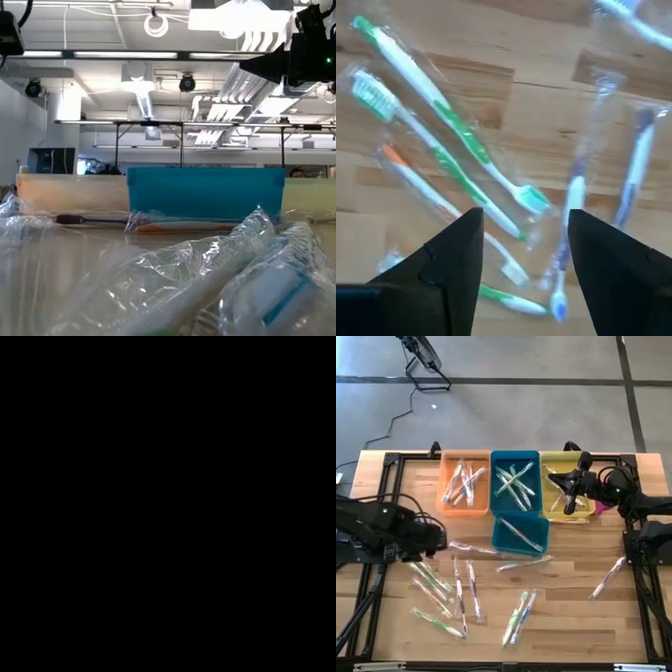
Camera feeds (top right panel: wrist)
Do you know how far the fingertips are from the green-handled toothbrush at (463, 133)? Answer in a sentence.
The Euclidean distance from the gripper fingertips to the green-handled toothbrush at (463, 133) is 111mm.
